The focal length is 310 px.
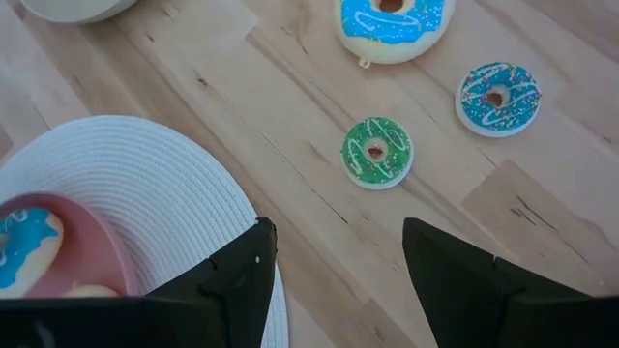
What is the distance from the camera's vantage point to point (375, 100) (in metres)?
0.234

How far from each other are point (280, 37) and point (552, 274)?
25.8cm

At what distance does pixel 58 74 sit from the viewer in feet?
1.044

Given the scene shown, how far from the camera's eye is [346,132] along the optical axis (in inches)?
9.29

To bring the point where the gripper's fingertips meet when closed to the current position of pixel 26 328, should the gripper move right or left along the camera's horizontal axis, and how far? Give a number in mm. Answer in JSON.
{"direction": "left", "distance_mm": 43}

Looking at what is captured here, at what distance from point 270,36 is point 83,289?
25.4 cm

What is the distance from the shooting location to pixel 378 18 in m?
0.209

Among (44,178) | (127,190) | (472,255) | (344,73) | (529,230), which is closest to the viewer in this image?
(472,255)

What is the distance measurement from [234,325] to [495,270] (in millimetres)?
57

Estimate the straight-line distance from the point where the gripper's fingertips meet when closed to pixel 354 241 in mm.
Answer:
122

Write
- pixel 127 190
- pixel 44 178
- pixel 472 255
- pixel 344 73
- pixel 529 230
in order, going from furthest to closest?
1. pixel 44 178
2. pixel 127 190
3. pixel 344 73
4. pixel 529 230
5. pixel 472 255

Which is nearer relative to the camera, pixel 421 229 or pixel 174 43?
pixel 421 229

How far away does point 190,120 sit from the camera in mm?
273

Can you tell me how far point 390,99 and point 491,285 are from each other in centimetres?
18.8

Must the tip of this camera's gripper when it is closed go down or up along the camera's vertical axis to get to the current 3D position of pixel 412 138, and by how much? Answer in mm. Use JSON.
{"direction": "up", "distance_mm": 46}

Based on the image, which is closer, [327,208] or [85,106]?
[327,208]

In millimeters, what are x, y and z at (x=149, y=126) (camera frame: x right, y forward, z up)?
(-143, 278, 45)

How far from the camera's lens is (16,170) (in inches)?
12.34

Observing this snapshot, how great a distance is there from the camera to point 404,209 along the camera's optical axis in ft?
0.722

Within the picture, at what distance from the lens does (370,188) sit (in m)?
0.227

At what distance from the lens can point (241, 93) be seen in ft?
0.863

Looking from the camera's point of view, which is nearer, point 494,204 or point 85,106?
point 494,204

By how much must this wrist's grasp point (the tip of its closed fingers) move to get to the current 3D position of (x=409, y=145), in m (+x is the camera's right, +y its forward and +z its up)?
(0.056, 0.101, 0.040)

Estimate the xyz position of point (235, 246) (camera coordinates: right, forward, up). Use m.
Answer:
(-0.020, 0.083, -0.018)

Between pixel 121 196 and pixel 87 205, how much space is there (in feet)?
0.126

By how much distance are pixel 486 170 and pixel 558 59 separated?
0.087 m

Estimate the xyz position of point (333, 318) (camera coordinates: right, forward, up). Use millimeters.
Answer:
(17, 224, -101)
